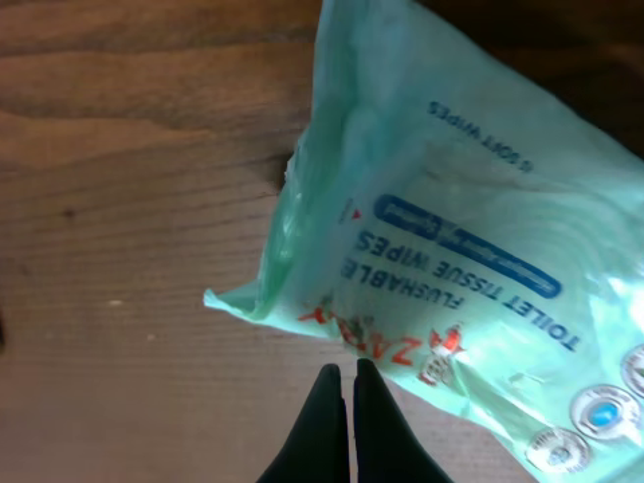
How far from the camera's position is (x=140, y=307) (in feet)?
0.512

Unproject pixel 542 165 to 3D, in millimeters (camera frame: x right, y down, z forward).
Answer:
(47, -16, 90)

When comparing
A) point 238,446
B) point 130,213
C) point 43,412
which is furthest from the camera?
point 43,412

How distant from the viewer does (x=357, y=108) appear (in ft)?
0.314

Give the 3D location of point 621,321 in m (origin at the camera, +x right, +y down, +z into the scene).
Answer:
(0.068, 0.018, 0.095)

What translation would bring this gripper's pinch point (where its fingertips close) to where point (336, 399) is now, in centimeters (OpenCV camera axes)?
(-0.1, -0.7, -1.9)

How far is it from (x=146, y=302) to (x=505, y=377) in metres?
0.118

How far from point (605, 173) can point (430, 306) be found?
4.7 cm

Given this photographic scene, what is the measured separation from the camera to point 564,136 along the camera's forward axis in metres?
0.088

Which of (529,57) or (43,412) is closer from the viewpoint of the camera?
(529,57)

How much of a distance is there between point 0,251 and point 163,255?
69mm

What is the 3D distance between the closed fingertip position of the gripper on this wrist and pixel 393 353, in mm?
19

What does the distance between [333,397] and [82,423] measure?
17.6 cm

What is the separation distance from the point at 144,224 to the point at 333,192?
0.070m

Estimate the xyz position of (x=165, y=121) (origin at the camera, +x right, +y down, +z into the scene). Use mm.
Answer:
(-42, -33, 120)

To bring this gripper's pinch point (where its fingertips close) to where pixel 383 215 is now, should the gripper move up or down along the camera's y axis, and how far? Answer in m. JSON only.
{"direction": "up", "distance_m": 0.040}

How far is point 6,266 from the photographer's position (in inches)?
6.49

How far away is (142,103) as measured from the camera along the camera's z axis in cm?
11.9

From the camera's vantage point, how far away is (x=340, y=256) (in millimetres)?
102

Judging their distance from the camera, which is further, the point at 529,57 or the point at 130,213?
the point at 130,213

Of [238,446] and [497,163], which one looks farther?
[238,446]

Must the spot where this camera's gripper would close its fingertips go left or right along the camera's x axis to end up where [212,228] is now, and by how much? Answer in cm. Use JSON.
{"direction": "left", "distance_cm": 3.6}

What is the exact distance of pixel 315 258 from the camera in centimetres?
10.4

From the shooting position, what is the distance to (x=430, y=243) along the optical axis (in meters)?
0.096

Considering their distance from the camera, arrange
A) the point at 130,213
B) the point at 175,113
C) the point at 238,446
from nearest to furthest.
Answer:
the point at 175,113
the point at 130,213
the point at 238,446

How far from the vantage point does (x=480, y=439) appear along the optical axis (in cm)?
14.3

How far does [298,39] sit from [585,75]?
2.49 inches
